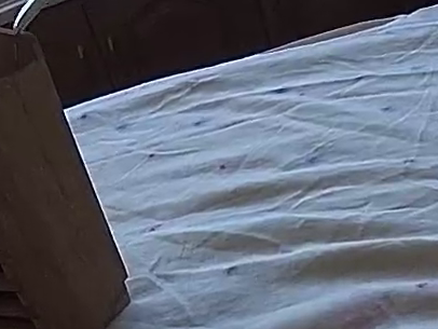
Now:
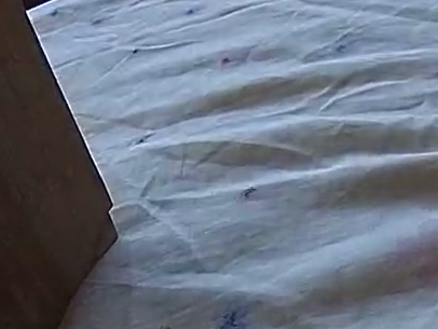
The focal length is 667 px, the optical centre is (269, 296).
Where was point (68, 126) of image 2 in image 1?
[97, 215]
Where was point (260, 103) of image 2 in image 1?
[246, 202]
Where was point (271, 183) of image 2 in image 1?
[247, 263]
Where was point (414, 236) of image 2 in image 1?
[346, 301]
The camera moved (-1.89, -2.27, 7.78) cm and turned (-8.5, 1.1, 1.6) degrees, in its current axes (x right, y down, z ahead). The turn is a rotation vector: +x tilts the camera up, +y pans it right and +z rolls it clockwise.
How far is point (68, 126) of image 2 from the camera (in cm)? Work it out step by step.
In image 1: (97, 215)
Lens distortion: too large to triangulate
Estimated depth ≈ 22.4 cm
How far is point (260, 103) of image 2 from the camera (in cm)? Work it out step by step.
In image 1: (246, 202)
Lens distortion: too large to triangulate
Estimated depth ≈ 29.5 cm
